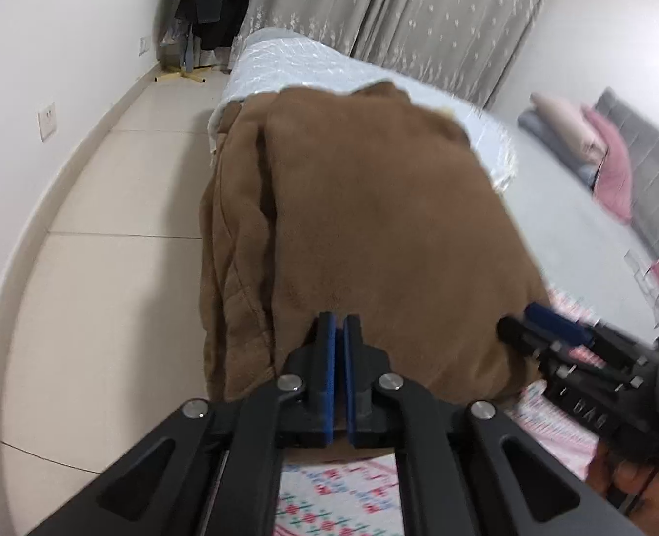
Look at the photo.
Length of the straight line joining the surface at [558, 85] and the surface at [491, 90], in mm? around 648 millimetres
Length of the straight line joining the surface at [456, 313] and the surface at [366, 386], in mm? around 89 millimetres
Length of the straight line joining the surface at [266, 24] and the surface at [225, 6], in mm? around 333 millimetres
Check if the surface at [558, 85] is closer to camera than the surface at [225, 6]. no
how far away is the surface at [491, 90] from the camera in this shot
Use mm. around 1989 millimetres
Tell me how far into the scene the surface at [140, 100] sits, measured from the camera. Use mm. around 1093 millimetres
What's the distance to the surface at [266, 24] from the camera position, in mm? around 1352 millimetres
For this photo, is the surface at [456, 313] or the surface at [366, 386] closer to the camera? the surface at [366, 386]
